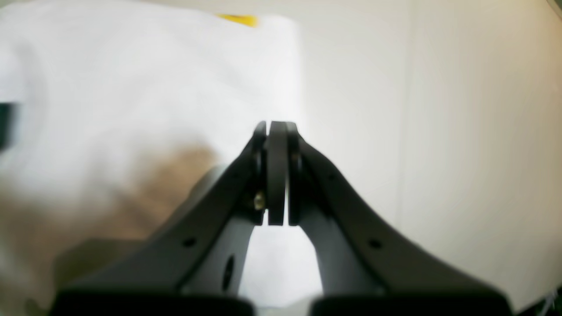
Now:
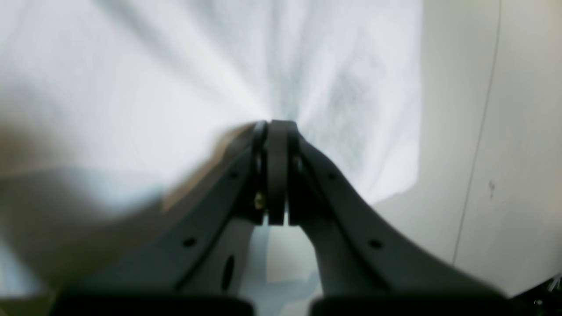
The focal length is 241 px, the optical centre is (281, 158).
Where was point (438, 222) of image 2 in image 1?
hidden
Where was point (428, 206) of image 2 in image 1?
hidden
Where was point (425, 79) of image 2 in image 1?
hidden
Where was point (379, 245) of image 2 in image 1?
on the gripper
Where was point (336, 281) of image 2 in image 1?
on the gripper
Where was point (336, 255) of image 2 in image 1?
on the gripper
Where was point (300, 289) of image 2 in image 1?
out of view
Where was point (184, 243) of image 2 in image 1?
on the gripper
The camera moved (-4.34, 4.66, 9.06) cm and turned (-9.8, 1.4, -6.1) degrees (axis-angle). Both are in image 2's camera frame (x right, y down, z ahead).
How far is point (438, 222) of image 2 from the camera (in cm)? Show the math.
In image 1: hidden, so can't triangulate
Depth by eye ~ 19.1 cm
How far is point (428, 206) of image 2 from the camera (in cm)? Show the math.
In image 1: hidden, so can't triangulate
Depth by eye ~ 18.3 cm
